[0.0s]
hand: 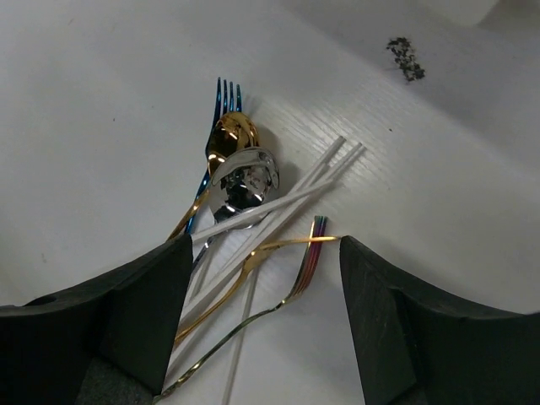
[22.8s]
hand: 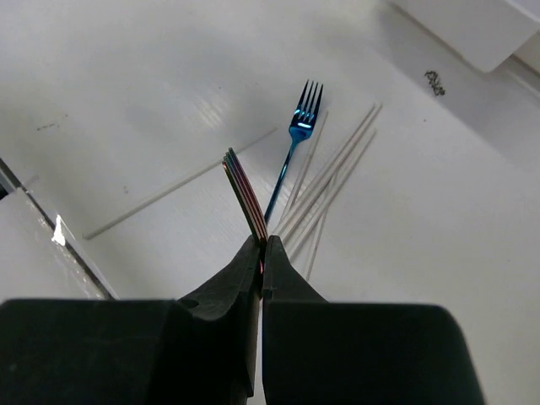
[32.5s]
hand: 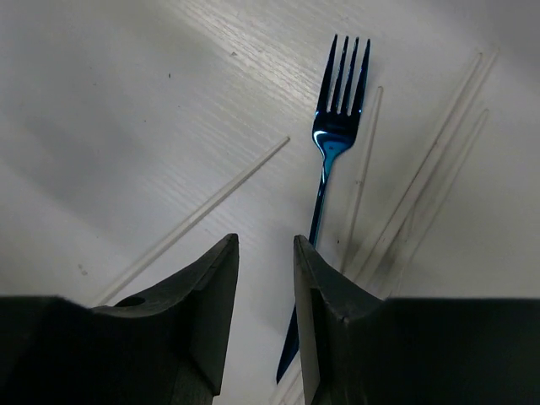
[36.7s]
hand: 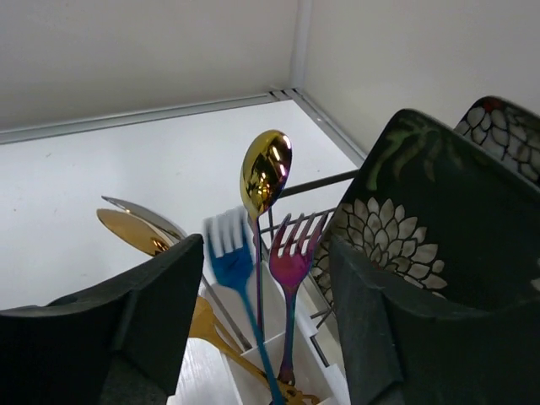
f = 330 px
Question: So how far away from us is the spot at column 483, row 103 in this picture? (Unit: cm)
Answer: 25.8

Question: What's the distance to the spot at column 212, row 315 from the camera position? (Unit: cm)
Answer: 19.7

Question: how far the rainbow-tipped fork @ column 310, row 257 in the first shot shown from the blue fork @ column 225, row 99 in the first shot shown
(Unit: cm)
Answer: 11.9

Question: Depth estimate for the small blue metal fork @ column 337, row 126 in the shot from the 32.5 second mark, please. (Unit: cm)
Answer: 17.8

